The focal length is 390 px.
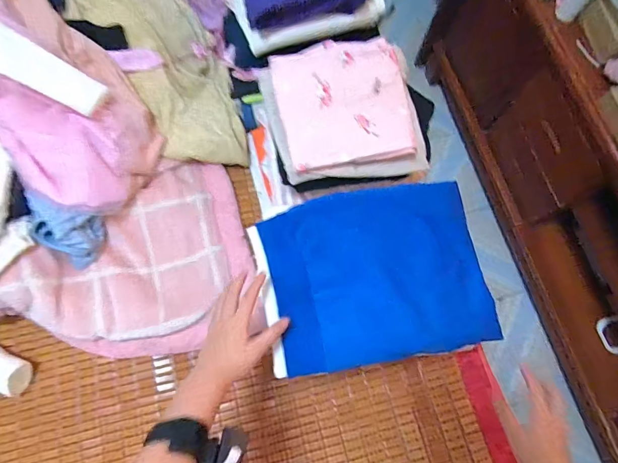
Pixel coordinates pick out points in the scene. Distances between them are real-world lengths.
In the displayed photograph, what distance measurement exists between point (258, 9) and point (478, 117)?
89.8cm

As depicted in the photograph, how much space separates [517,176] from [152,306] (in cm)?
108.8

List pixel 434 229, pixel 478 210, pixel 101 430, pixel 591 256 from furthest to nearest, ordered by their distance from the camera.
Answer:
pixel 478 210, pixel 591 256, pixel 101 430, pixel 434 229

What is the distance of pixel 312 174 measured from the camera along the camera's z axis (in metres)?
0.60

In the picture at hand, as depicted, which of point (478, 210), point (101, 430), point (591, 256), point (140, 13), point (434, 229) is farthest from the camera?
point (478, 210)

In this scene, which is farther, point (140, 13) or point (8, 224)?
point (140, 13)

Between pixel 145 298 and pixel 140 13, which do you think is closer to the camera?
pixel 145 298

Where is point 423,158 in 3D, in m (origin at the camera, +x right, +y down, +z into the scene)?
(0.190, -0.122, 0.656)

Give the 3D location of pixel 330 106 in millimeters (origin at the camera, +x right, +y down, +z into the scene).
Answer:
(34, -198, 622)

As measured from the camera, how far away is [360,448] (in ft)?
2.18

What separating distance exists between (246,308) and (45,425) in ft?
1.48

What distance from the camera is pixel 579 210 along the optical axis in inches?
41.20

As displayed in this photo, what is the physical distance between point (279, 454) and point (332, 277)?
327mm

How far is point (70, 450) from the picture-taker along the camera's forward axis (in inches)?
25.44

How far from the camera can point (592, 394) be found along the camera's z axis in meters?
1.09

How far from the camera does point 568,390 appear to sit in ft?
4.06

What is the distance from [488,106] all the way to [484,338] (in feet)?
3.04

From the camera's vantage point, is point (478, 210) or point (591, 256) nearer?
point (591, 256)

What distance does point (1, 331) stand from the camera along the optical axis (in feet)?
2.30

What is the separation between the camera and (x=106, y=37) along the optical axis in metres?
0.76

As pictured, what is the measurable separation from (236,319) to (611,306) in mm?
1095

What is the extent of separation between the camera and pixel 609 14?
847 millimetres

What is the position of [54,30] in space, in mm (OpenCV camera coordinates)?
(-453, -357, 699)
